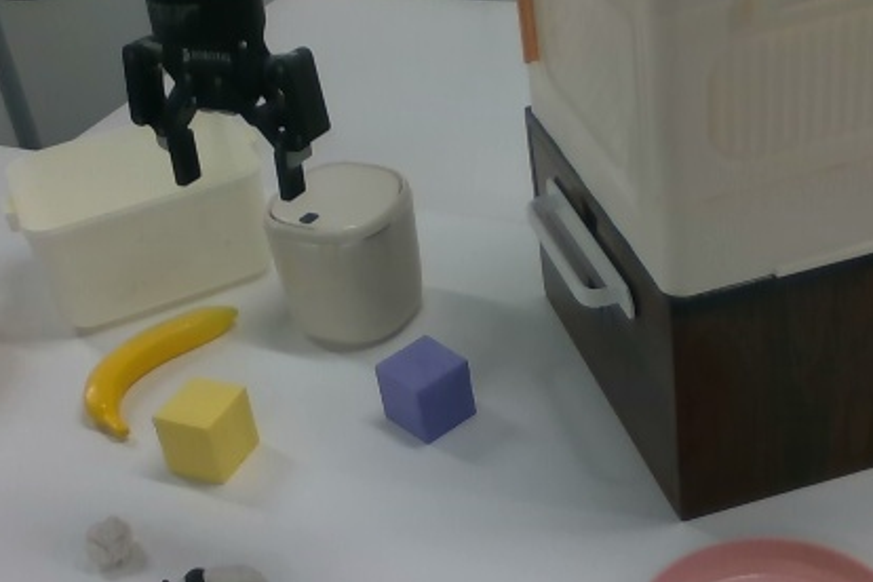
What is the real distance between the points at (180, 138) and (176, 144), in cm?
0.7
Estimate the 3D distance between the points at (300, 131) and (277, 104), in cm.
3.5
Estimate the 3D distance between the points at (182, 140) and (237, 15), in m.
0.12
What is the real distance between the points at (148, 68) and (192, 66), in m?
0.04
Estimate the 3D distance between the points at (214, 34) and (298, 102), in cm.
6.8
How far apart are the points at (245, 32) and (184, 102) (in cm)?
7.5
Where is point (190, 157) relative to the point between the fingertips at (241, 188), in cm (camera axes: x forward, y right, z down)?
1.4, -3.9, -2.4
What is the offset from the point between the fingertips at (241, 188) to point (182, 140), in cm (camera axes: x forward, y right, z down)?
0.4, -4.2, -3.5
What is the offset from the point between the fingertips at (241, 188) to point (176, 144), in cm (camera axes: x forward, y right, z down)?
-0.2, -4.6, -3.1
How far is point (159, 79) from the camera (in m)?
0.90
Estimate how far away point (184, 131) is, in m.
0.91
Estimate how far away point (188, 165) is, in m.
0.92
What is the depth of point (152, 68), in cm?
88.5
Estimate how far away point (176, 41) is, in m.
0.82
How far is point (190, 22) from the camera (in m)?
0.81
